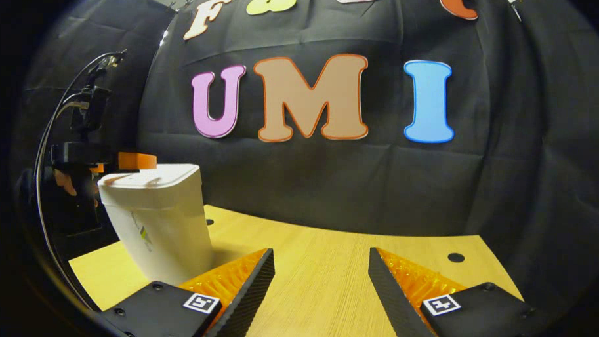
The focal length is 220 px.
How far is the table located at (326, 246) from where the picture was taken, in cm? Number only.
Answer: 57.5
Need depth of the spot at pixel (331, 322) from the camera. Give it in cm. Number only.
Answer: 28.7
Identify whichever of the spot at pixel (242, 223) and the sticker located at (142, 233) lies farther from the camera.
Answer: spot at pixel (242, 223)
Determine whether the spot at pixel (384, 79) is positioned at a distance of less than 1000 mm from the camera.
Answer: Yes
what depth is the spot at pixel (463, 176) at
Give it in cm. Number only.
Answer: 52.6
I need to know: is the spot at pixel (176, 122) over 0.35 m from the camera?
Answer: Yes
